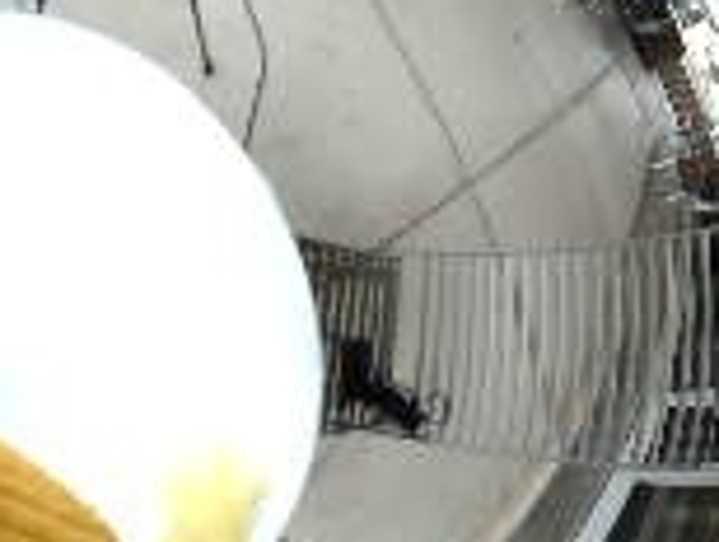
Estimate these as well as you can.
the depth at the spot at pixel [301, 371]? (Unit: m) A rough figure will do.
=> Looking through the camera, the spot at pixel [301, 371] is about 0.37 m away.
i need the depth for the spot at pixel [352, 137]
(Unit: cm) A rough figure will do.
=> Along the camera's viewing axis, the spot at pixel [352, 137] is 117 cm out.
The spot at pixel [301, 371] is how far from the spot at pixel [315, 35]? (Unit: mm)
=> The actual distance between the spot at pixel [315, 35] and the spot at pixel [301, 371] is close to 1231 mm.
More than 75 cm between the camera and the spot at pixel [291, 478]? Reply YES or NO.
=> NO
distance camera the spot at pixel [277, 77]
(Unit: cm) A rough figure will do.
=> From the lens, the spot at pixel [277, 77] is about 105 cm away.
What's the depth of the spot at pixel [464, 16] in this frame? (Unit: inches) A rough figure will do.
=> The camera is separated from the spot at pixel [464, 16] by 58 in.
